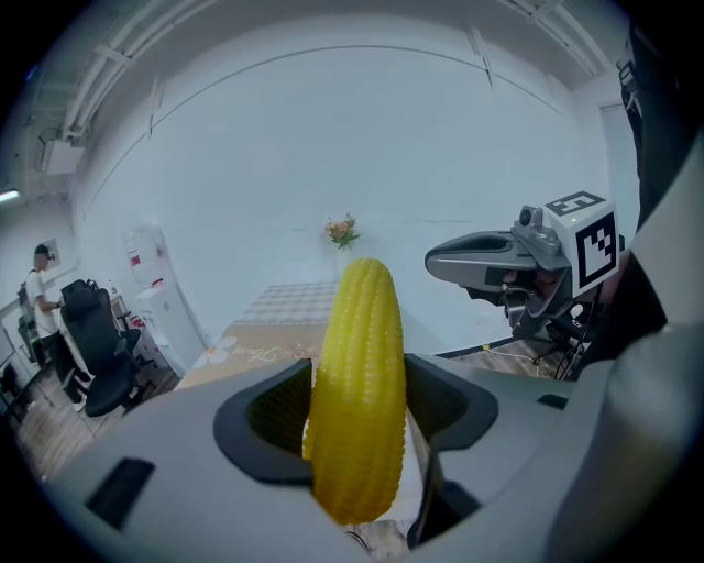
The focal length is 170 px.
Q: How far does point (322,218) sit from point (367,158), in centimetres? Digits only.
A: 38.2
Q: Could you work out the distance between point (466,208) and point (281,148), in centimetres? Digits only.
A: 106.7
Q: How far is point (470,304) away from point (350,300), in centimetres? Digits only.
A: 124.4
